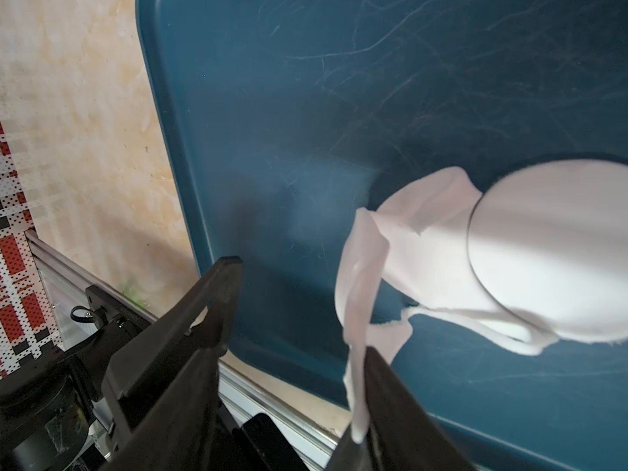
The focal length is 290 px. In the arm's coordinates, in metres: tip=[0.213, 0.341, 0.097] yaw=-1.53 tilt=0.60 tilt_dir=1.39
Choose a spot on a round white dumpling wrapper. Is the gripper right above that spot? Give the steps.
Round white dumpling wrapper: at (586, 255)
Going straight down, the gripper lands at: (367, 259)
Offset right in the picture ≈ 0.079 m
Offset up in the picture ≈ 0.029 m
Picture right, in the arm's axes = (cos(yaw), sin(yaw)) = (cos(-1.53), sin(-1.53)) = (0.041, -0.999)
Picture up, in the arm's axes = (-sin(yaw), cos(yaw)) = (0.999, 0.041)
Move = offset right × picture right + offset up × picture up = 0.079 × (0.041, -0.999) + 0.029 × (0.999, 0.041) = (0.032, -0.078) m
New position = tip + move = (0.213, 0.341) + (0.032, -0.078) = (0.245, 0.263) m
Distance to move = √(0.032² + (-0.078)²) = 0.084 m
Lined up (within 0.02 m)? 0.084 ≥ 0.02, so no
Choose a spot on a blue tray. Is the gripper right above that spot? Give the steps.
Blue tray: at (314, 82)
Going straight down, the gripper lands at: (367, 259)
Offset right in the picture ≈ -0.034 m
Offset up in the picture ≈ 0.084 m
Picture right, in the arm's axes = (cos(yaw), sin(yaw)) = (cos(-1.53), sin(-1.53)) = (0.041, -0.999)
Picture up, in the arm's axes = (-sin(yaw), cos(yaw)) = (0.999, 0.041)
Move = offset right × picture right + offset up × picture up = -0.034 × (0.041, -0.999) + 0.084 × (0.999, 0.041) = (0.083, 0.037) m
New position = tip + move = (0.213, 0.341) + (0.083, 0.037) = (0.296, 0.378) m
Distance to move = √(0.083² + 0.037²) = 0.091 m
Lined up (within 0.02 m)? 0.091 ≥ 0.02, so no
